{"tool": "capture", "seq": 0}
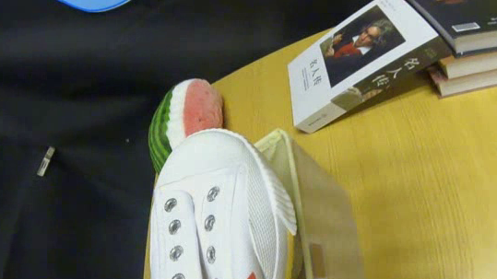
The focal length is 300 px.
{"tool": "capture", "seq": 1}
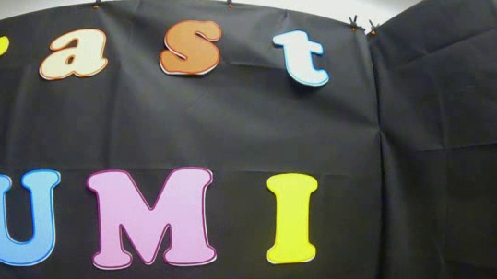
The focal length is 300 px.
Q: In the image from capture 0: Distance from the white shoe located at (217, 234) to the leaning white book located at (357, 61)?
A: Straight line: 374 mm.
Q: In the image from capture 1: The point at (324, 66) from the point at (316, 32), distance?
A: That's roughly 236 mm.
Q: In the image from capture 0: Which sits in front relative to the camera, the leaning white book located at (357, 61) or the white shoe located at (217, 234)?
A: The white shoe, I think.
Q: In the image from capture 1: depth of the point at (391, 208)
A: It's 1002 mm away.
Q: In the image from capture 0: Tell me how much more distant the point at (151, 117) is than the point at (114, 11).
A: I'd say 310 mm.
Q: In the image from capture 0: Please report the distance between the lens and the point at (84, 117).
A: 924 mm from the camera.
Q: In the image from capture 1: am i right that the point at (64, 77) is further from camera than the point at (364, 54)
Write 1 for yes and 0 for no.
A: 0
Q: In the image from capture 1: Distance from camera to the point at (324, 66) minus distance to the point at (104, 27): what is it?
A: 208 mm behind.
